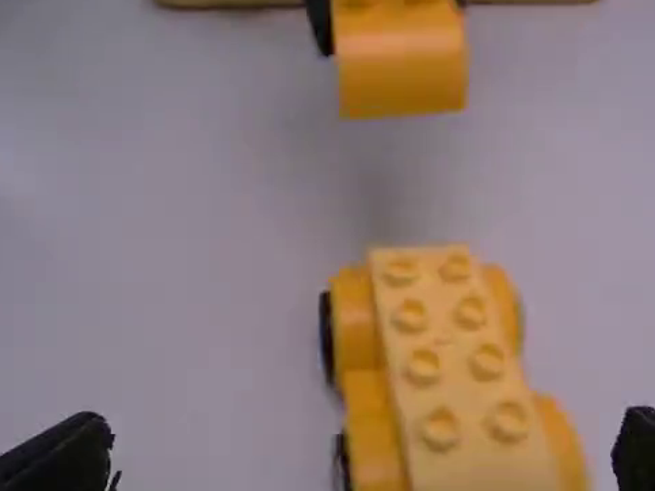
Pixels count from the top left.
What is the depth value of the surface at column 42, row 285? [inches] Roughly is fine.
That's 8 inches.
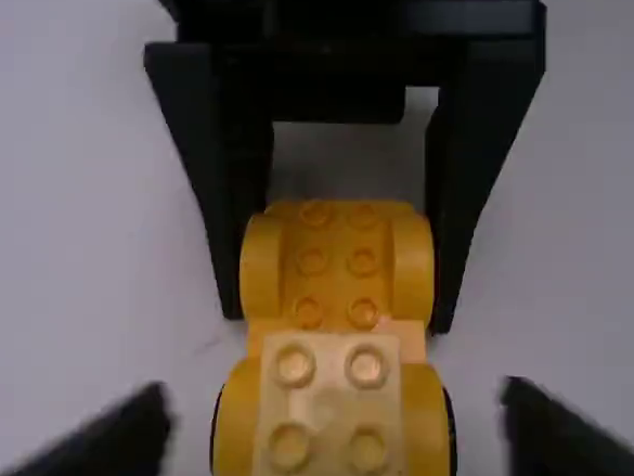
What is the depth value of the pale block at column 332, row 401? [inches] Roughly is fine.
That's 4 inches.
